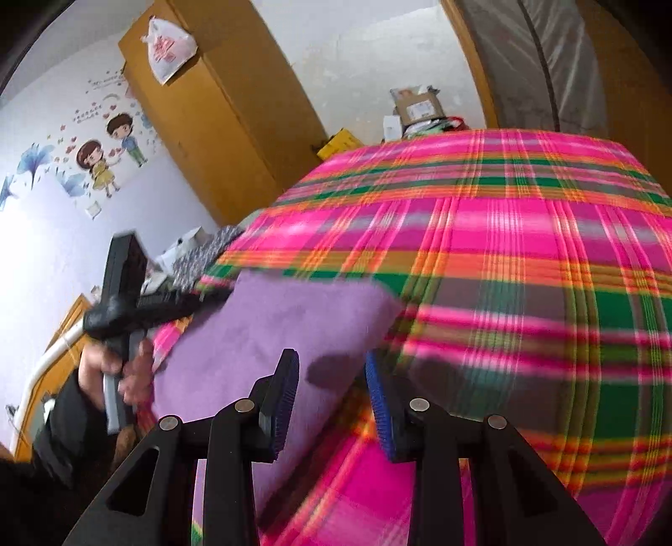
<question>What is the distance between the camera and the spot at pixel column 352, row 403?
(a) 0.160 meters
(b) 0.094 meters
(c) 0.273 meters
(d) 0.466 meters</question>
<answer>a</answer>
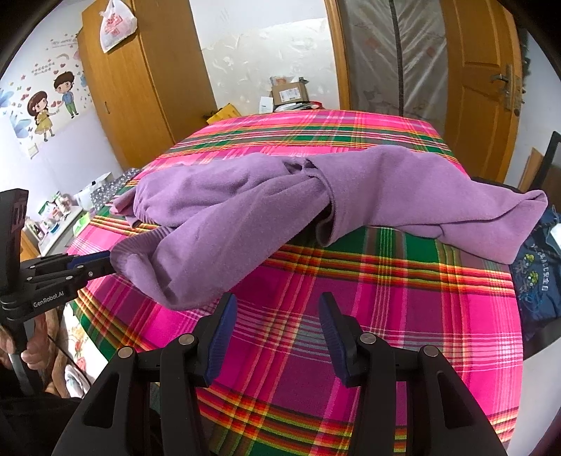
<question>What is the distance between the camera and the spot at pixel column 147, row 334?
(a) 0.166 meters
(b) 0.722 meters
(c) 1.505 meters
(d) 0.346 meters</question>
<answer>a</answer>
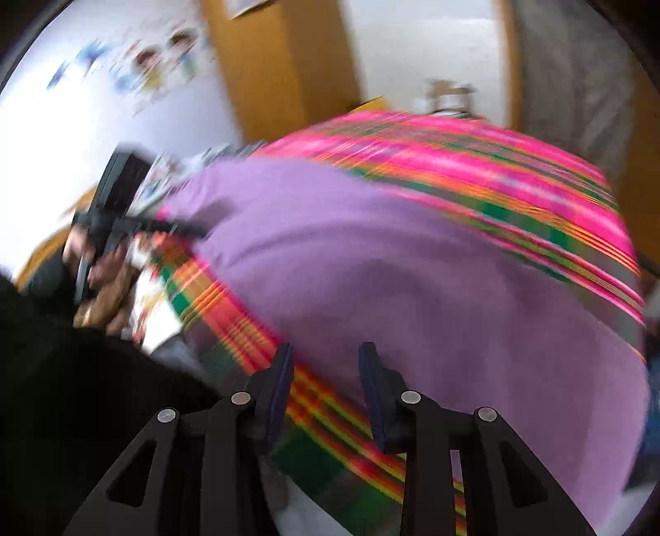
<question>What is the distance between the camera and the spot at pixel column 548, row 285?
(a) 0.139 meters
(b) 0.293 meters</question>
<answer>a</answer>
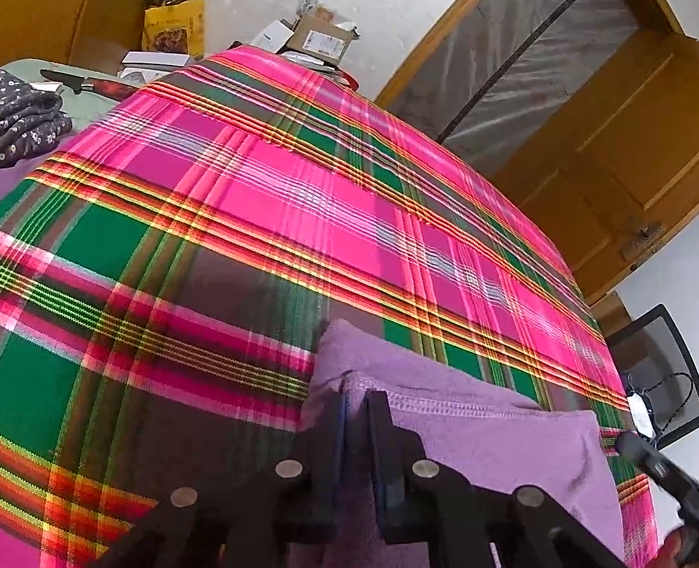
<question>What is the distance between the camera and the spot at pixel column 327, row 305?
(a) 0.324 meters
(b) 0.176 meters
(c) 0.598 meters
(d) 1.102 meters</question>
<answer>b</answer>
